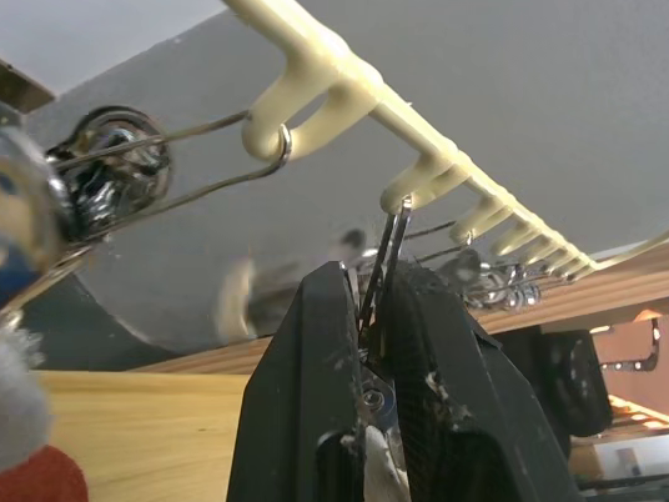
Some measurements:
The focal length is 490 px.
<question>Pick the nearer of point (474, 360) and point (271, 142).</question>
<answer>Point (474, 360)</answer>
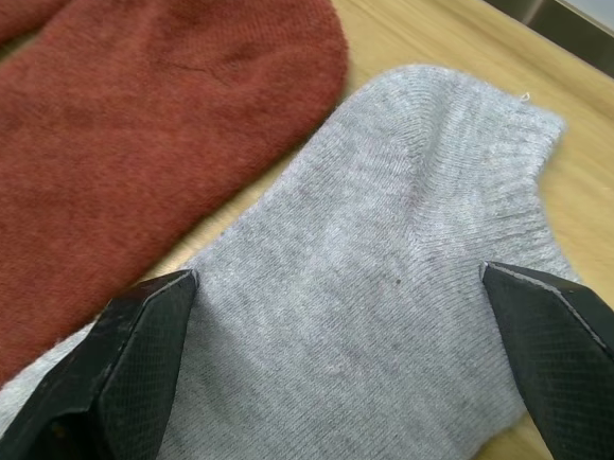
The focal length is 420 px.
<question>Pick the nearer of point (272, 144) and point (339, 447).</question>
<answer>Point (339, 447)</answer>
